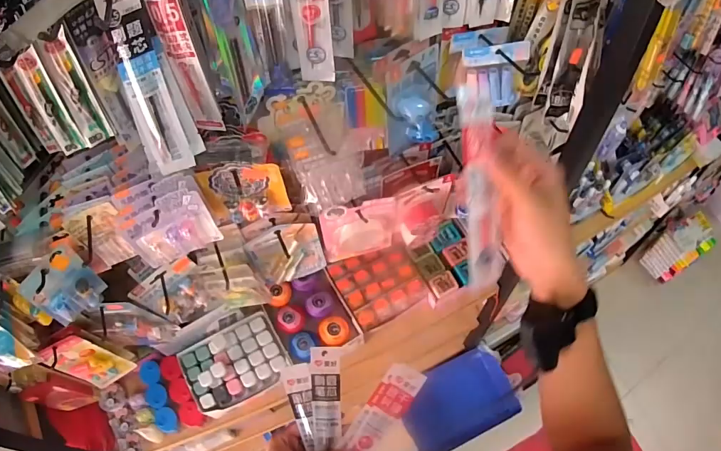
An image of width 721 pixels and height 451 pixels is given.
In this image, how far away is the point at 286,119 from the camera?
457 mm

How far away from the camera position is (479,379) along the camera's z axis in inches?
47.97

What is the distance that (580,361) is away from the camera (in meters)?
0.359

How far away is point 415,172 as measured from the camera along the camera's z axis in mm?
578

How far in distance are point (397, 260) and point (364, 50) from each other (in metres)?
0.444

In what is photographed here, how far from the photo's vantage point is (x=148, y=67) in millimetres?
310

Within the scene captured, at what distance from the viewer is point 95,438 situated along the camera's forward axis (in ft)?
2.172

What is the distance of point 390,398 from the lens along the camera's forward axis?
19.51 inches

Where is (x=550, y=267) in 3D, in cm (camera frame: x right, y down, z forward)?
(16.7, 3.8, 36.0)

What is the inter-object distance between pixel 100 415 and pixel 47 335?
344 mm

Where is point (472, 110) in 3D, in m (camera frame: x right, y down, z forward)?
(0.091, -0.095, 0.345)

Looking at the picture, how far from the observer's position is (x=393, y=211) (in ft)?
1.882

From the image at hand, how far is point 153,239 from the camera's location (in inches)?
15.90

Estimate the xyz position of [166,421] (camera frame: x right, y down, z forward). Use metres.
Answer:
(-0.361, 0.352, 0.685)
